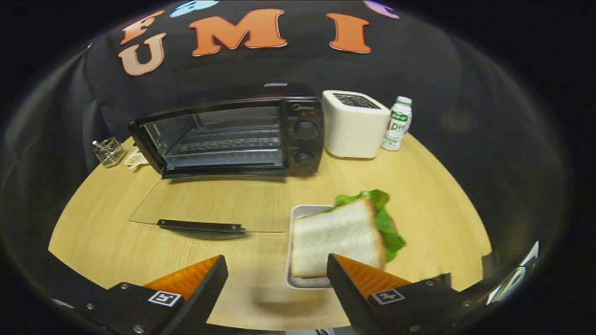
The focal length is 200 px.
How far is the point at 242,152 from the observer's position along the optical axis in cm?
39.4

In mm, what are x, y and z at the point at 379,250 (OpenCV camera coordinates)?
(82, 89, 164)

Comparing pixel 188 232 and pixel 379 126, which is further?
pixel 379 126

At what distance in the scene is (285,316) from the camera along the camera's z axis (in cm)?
19.4

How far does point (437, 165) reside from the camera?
0.445 m

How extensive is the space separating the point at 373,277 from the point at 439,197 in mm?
385

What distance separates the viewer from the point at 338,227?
8.36 inches

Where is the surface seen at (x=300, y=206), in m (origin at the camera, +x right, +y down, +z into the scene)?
(0.004, 0.066, 0.286)

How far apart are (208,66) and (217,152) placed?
0.461 metres

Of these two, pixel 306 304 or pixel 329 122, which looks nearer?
pixel 306 304

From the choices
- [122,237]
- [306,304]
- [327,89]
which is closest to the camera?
[306,304]

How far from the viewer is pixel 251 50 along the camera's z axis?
1.785 ft

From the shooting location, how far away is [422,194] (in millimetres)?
370

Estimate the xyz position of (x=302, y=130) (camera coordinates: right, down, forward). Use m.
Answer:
(0.007, -0.066, 0.302)

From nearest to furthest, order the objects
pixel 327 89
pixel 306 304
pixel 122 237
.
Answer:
pixel 306 304
pixel 122 237
pixel 327 89

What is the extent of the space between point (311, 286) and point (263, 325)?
97mm

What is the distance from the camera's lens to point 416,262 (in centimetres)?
25.4

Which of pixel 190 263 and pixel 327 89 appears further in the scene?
pixel 327 89

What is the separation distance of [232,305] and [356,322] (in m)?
0.226

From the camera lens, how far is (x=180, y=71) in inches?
22.49

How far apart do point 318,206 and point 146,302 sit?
265 millimetres

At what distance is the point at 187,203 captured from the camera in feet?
1.133

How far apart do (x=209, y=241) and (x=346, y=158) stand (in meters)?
0.358
